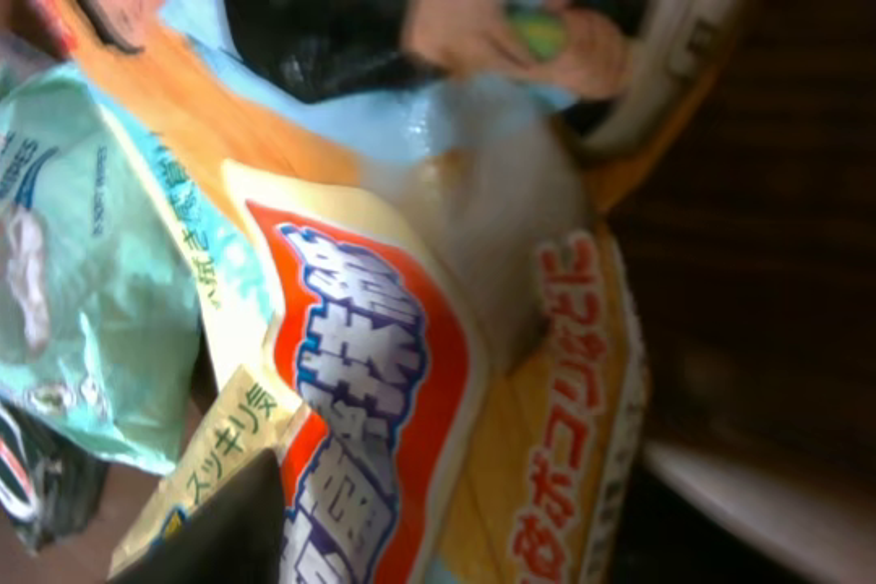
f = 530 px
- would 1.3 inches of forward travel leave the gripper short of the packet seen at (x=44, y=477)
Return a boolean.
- True
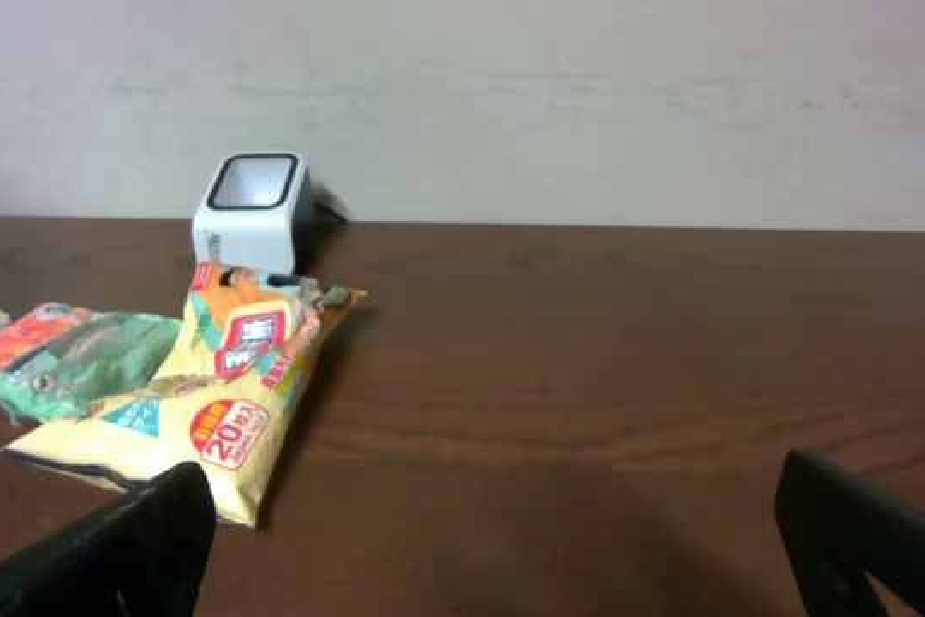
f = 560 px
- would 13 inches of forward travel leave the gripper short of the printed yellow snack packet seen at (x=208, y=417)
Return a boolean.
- False
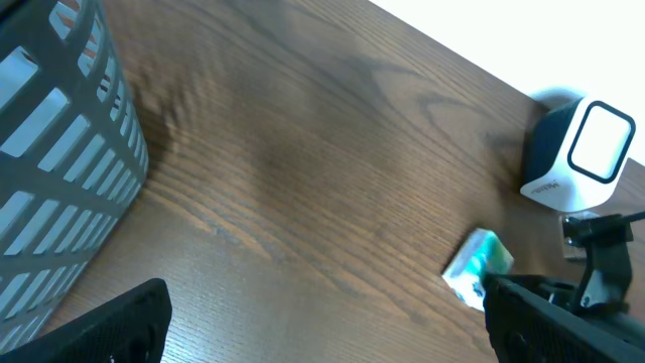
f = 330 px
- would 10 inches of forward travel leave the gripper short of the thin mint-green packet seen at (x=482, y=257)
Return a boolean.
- False
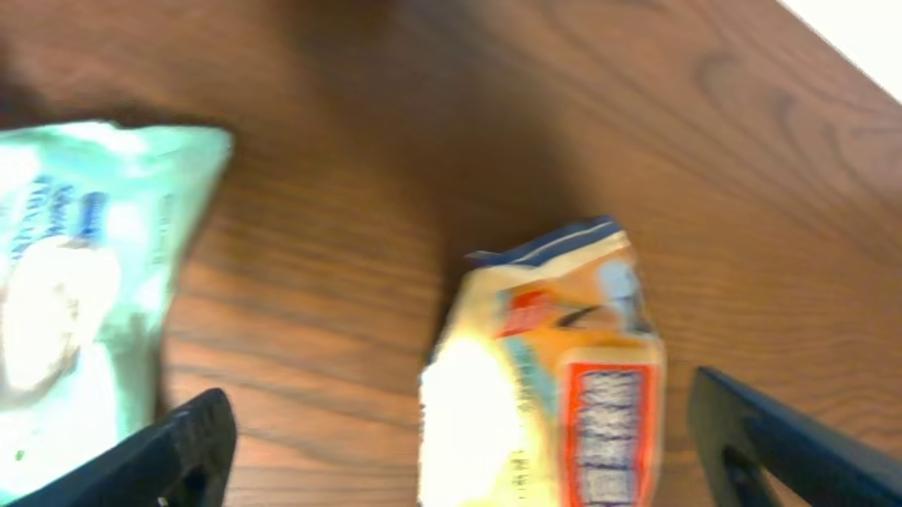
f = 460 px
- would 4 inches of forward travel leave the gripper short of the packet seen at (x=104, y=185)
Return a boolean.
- False
